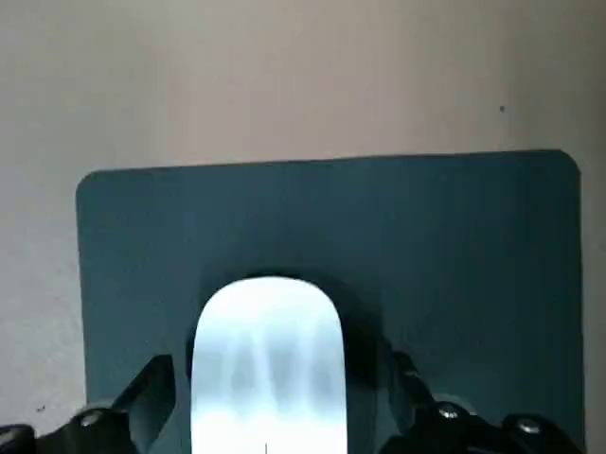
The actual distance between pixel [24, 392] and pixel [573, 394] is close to 9 in.
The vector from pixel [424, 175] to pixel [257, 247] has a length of 3 in.
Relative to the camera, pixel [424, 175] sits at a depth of 6 in.
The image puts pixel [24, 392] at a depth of 6 in.
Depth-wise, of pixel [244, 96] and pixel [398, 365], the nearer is pixel [398, 365].
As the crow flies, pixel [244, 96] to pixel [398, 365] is 5 in.
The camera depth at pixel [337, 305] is 6 in.
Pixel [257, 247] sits 6 in from the camera.
